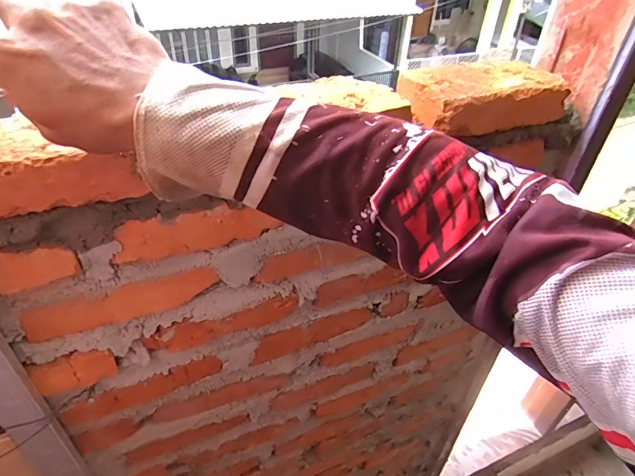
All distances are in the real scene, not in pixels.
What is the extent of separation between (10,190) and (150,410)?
1.186 ft

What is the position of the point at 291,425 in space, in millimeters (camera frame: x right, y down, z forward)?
(-45, 329, 749)

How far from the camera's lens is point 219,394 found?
61.3 centimetres

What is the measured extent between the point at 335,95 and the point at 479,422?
1.642m

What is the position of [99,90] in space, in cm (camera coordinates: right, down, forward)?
(-12.2, -8.2, 23.8)

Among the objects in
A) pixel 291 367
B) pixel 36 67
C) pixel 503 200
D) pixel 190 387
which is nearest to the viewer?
pixel 36 67

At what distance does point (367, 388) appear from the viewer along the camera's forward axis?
775mm

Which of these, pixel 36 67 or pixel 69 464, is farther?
pixel 69 464

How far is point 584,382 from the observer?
0.794ft

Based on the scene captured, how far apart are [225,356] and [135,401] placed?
0.395 ft

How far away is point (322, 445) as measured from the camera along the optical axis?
87.6cm

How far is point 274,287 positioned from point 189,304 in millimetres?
103

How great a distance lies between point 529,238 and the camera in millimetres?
249

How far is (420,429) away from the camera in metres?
1.061

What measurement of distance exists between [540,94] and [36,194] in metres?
0.544

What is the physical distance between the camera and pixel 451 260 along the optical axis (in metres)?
0.276

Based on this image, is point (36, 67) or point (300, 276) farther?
point (300, 276)

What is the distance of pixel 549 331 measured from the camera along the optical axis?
0.243m

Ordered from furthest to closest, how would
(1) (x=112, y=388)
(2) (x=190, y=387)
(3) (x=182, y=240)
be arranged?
(2) (x=190, y=387), (1) (x=112, y=388), (3) (x=182, y=240)

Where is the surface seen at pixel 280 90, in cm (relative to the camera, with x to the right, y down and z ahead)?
(-4.1, -16.1, 46.7)

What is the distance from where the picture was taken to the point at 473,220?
27.1 centimetres

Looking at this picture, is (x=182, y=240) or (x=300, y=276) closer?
(x=182, y=240)

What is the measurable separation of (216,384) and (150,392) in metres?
0.088
